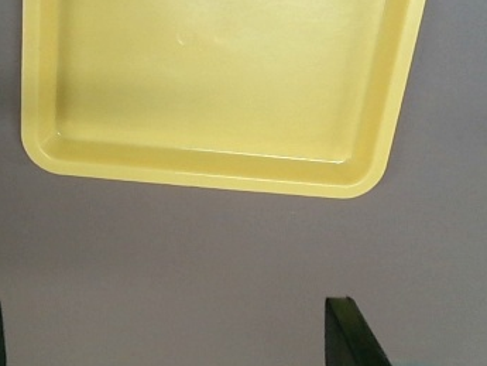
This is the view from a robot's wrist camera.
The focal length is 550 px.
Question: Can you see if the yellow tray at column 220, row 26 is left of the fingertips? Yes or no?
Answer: No

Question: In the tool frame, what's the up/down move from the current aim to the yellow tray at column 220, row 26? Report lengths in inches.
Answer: Up 3.8 in

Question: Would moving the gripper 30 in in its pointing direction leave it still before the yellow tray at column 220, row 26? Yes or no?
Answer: No

